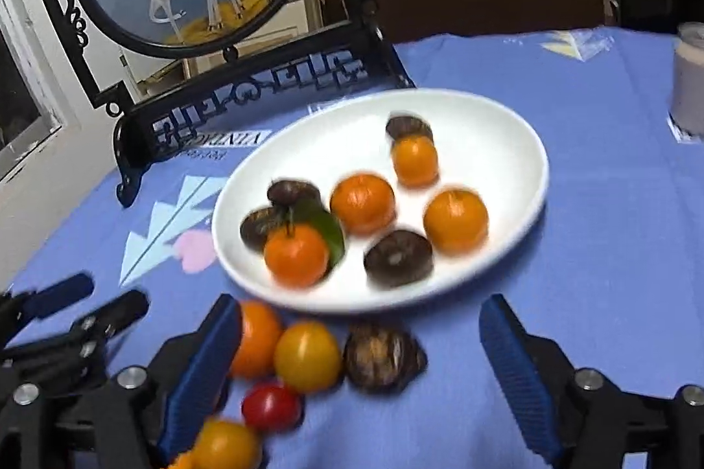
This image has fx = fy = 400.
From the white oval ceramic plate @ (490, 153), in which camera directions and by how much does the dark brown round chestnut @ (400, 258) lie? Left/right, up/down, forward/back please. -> Left by 8.3 centimeters, then down by 6.9 centimeters, then back by 8.8 centimeters.
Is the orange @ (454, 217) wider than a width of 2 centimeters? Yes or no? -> Yes.
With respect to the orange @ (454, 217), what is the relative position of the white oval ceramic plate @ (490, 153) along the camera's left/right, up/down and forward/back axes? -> Right by 5.1 centimeters, then up by 4.7 centimeters, then forward by 8.2 centimeters.
